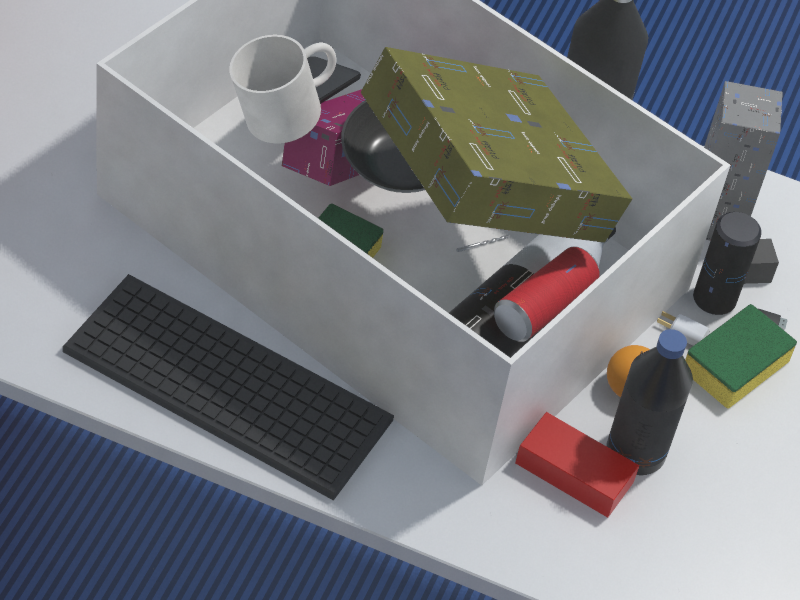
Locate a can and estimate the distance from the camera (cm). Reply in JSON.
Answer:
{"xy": [727, 263], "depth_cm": 248.7}

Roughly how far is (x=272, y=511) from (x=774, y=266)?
110.7 centimetres

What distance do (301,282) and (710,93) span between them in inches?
74.58

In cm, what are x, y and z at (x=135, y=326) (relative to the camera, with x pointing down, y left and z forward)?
(3.0, 30.0, 243.7)

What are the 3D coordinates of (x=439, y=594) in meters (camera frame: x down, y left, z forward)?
(0.457, -0.061, 3.330)

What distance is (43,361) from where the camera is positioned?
241.3 centimetres

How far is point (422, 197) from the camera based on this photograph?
2628 mm

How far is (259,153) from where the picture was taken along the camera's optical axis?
2.65 m

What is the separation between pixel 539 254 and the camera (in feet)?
8.11

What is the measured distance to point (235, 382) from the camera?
2.40m

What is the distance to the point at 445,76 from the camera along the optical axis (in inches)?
94.07

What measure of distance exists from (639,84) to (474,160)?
1894 millimetres

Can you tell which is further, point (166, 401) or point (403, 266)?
point (403, 266)

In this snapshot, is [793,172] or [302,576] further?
[793,172]

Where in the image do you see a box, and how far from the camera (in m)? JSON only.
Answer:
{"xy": [577, 464], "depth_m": 2.358}

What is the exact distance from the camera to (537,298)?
7.763ft

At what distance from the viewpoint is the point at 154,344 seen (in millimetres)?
2427

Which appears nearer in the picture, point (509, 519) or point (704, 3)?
point (509, 519)

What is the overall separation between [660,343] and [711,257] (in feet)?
0.88
